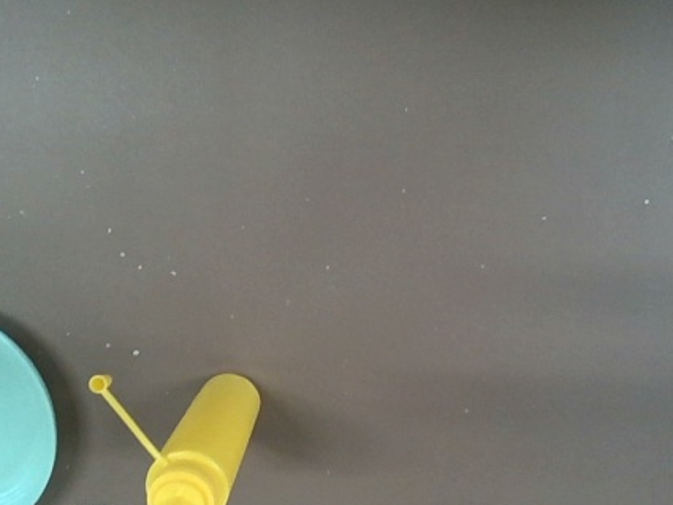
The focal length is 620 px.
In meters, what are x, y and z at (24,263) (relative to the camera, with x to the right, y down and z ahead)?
(-0.238, 0.009, 0.465)

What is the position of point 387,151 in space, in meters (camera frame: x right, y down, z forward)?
(0.036, -0.071, 0.440)

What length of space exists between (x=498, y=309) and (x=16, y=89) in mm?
384

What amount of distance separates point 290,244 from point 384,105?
0.389ft

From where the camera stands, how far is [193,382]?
46.9cm

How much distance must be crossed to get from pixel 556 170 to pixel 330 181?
0.524ft

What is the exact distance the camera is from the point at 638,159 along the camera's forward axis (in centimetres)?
43.2

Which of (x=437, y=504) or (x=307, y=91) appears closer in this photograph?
(x=307, y=91)

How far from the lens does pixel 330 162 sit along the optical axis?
1.454 feet

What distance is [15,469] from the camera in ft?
1.570

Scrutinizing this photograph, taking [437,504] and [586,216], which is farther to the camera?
[437,504]

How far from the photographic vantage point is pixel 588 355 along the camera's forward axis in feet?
1.477

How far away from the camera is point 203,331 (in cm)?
46.3

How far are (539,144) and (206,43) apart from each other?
242mm

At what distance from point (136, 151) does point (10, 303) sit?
15.7 centimetres

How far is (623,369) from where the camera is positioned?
1.478 feet

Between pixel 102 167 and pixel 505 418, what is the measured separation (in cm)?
35.5

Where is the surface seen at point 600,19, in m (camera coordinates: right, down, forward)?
(0.178, -0.156, 0.422)

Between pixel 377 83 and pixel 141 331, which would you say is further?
pixel 141 331

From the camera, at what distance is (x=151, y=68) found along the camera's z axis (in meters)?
0.442

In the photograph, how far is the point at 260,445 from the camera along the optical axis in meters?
0.472
